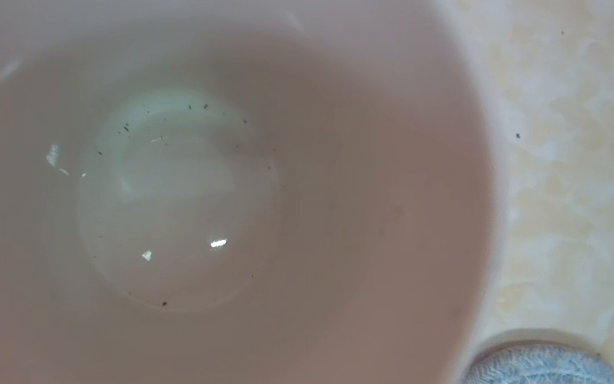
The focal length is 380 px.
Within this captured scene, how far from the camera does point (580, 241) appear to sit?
184 millimetres

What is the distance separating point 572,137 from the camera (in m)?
0.184

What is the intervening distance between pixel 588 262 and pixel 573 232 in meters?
0.013

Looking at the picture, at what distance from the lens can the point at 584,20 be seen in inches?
7.41

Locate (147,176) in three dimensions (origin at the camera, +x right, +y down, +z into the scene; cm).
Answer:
(-5.5, -0.5, 12.3)

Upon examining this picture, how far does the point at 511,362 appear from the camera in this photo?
6.48 inches

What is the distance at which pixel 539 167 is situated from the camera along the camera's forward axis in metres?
0.179

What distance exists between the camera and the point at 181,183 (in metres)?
0.127

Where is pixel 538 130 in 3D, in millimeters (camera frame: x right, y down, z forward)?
(86, -22, 180)

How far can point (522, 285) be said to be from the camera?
175mm

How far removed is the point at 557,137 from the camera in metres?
0.182

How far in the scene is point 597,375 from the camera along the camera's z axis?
175 millimetres

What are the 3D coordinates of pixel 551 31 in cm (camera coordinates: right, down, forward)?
(9.1, -5.9, 18.3)
